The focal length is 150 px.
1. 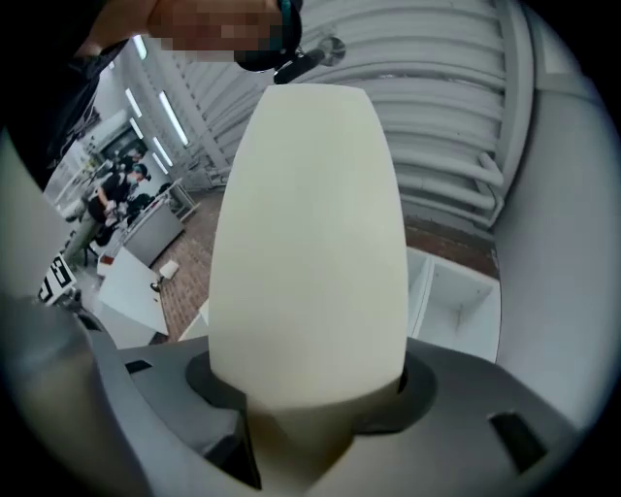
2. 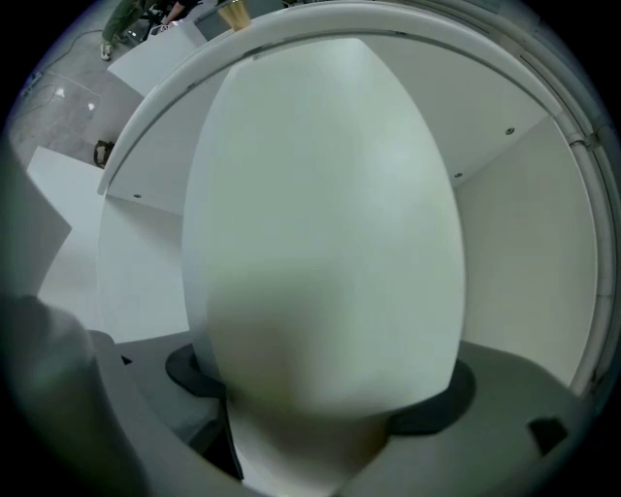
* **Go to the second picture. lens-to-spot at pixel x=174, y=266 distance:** 256 millimetres
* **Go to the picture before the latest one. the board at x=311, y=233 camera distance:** 59 millimetres
